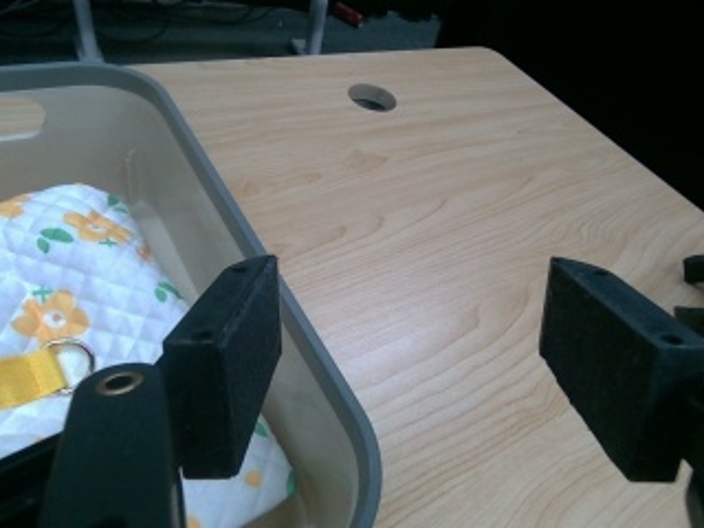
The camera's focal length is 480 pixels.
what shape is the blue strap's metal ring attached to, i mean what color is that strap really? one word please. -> yellow
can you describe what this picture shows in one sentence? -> a gripper's black jaws are open over a light wood table, next to a beige bin with a gray rim that holds a white quilted item with orange flowers.
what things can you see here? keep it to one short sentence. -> a plastic bin with a quilted floral item in it, a wooden table and black gripper jaws.
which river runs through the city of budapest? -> the danube
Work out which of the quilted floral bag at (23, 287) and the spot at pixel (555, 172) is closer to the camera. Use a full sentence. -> Comparing the quilted floral bag at (23, 287) with the spot at pixel (555, 172), the nearer to the camera is the quilted floral bag at (23, 287).
